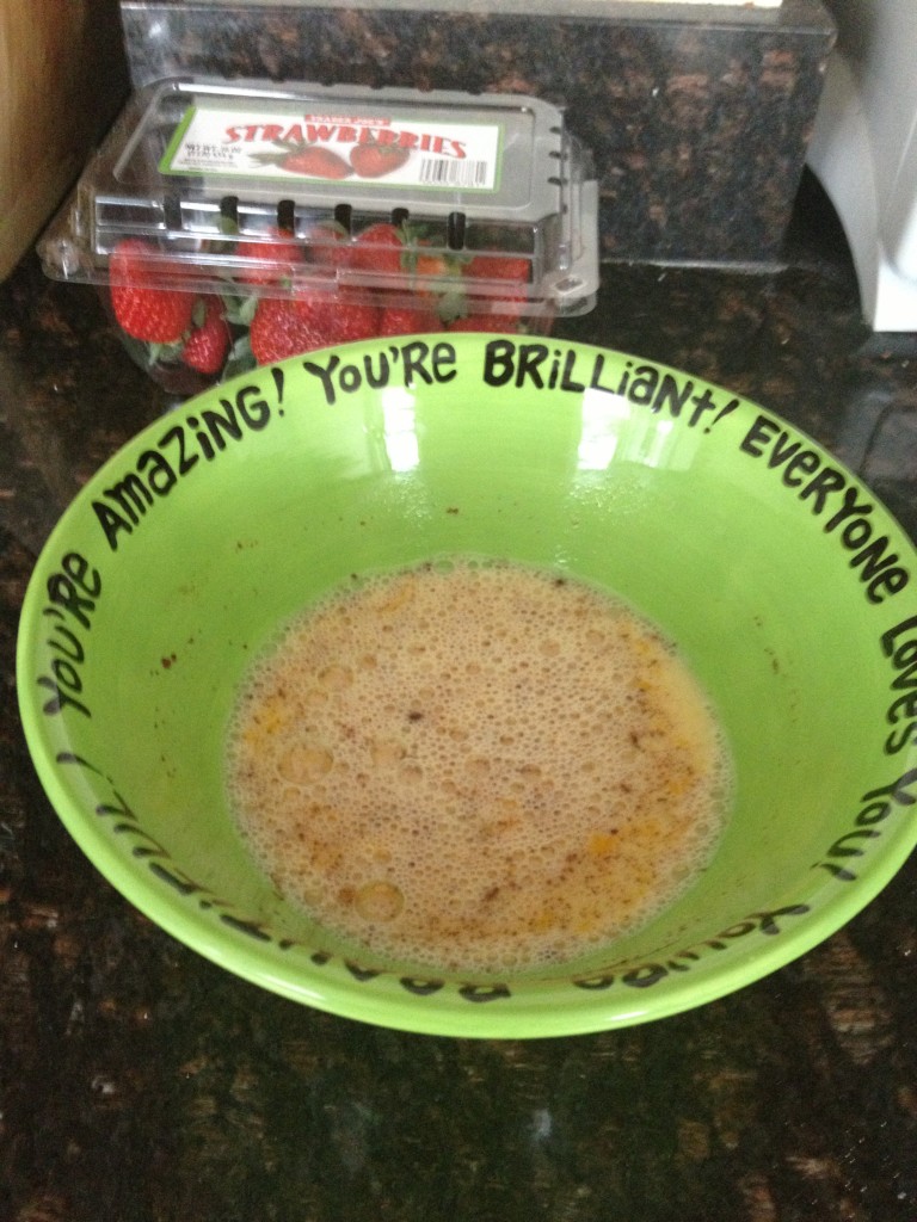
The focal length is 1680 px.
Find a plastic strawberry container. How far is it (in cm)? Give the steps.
Pixel: (326, 220)
Edge pixels: (43, 240), (596, 205)
Apparent size = sqrt((596 - 43)**2 + (240 - 205)**2) = 554 px
Actual size ~ 18.1 cm
Depth = focal length * actual size / apparent size = 1680 * 18.1 / 554 = 54.9 cm
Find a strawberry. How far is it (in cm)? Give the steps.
Pixel: (307, 325)
Edge pixels: (248, 334), (377, 315)
Apparent size = sqrt((377 - 248)**2 + (334 - 315)**2) = 130 px
Actual size ~ 4.3 cm
Depth = focal length * actual size / apparent size = 1680 * 4.3 / 130 = 55.6 cm
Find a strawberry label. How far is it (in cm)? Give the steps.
Pixel: (338, 149)
Edge pixels: (171, 142), (499, 156)
Apparent size = sqrt((499 - 171)**2 + (156 - 142)**2) = 328 px
Actual size ~ 10.9 cm
Depth = focal length * actual size / apparent size = 1680 * 10.9 / 328 = 55.8 cm
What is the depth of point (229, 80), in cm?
58.9
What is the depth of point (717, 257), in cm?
64.9
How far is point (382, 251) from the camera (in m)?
0.536
